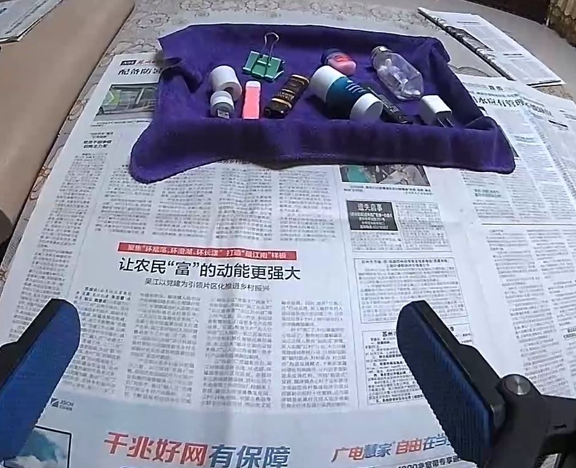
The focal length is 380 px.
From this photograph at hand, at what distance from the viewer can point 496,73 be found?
1.701 feet

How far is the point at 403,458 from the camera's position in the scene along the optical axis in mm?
206

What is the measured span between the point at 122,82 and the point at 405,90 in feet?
1.111

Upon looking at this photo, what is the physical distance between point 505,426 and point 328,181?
0.283 metres

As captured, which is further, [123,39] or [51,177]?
[123,39]

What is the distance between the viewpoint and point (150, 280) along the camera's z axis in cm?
26.0

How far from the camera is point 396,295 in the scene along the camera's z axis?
0.901 ft

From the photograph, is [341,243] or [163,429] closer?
[163,429]

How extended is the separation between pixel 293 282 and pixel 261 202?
0.252 ft

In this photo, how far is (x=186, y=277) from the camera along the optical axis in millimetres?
265

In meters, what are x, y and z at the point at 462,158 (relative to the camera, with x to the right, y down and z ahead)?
(0.182, -0.072, 0.358)

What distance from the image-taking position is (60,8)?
1.438 ft

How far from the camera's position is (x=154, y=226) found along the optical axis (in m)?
0.287

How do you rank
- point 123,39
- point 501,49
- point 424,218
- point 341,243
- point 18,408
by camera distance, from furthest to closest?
1. point 501,49
2. point 123,39
3. point 424,218
4. point 341,243
5. point 18,408

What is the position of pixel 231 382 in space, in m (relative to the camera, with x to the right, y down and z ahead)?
(-0.034, 0.094, 0.226)

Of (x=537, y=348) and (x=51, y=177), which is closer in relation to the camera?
(x=537, y=348)

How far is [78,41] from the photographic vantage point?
15.18 inches

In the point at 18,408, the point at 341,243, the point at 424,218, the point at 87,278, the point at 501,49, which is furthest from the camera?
the point at 501,49

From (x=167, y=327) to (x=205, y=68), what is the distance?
0.985 ft

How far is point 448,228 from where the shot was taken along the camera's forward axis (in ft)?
1.041

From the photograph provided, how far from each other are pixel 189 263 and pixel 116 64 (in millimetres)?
325

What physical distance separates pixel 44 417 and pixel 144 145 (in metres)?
0.236

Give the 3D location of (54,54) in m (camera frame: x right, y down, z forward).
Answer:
(-0.278, -0.213, 0.358)
